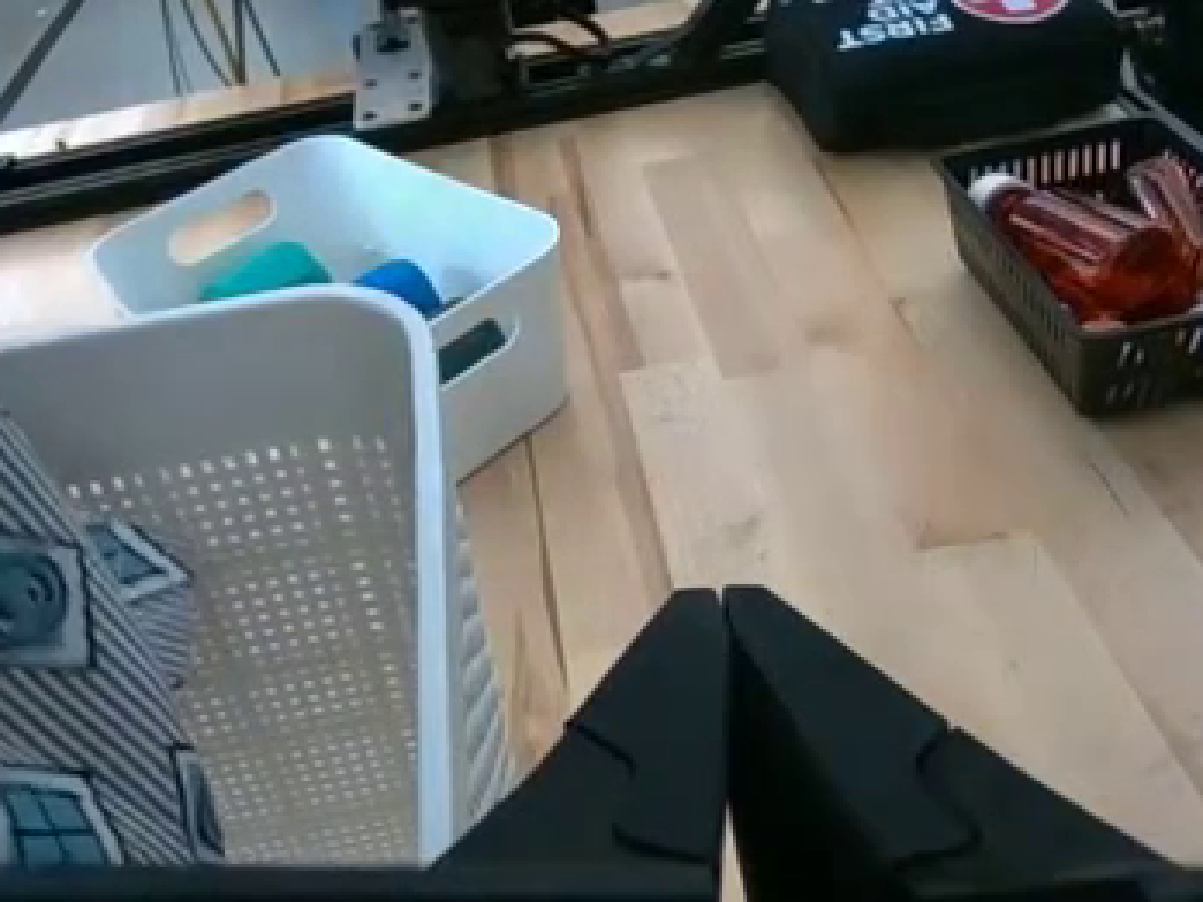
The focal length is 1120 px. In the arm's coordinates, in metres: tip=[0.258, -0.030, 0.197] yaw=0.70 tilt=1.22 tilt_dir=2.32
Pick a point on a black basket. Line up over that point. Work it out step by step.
Black basket: at (1190, 354)
Going straight down, the gripper lands: below the image
Offset right in the image ≈ 0.182 m
Offset up in the image ≈ 0.275 m
Image right, in the arm's axes = (cos(yaw), sin(yaw)) = (cos(0.70), sin(0.70)) = (0.765, 0.644)
Image up, in the arm's axes = (-sin(yaw), cos(yaw)) = (-0.644, 0.765)
Move = offset right · image right + offset up · image up = 0.182 · (0.765, 0.644) + 0.275 · (-0.644, 0.765) = (-0.038, 0.328) m
New position = tip + move = (0.258, -0.030) + (-0.038, 0.328) = (0.220, 0.298) m
Length of the move = √((-0.038)² + 0.328²) = 0.330 m
Lined up before moving (within 0.02 m)? 0.330 ≥ 0.02, so no
